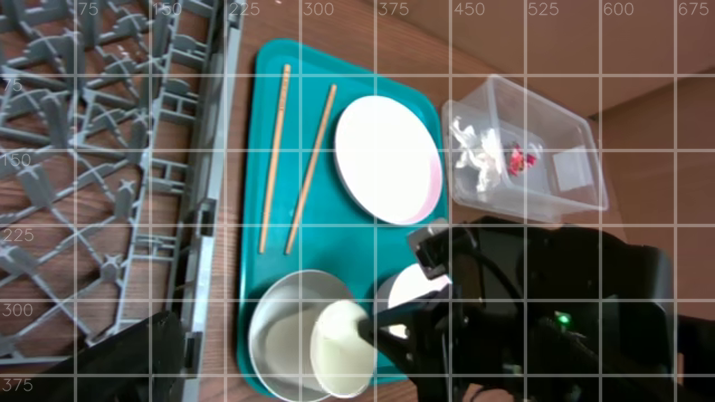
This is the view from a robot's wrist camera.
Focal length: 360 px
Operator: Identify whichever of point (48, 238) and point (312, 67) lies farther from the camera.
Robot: Point (312, 67)
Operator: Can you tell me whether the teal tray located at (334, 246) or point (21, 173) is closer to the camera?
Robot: Point (21, 173)
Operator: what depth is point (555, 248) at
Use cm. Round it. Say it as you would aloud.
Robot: Twenty-one centimetres
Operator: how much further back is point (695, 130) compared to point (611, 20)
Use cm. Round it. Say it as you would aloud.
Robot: Nineteen centimetres
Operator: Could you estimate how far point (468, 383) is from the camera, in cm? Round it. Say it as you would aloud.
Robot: Twenty-seven centimetres
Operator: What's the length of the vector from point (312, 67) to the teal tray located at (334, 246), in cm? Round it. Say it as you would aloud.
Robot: Twenty-four centimetres
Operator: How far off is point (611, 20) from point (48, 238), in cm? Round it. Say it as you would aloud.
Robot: Eighty-seven centimetres
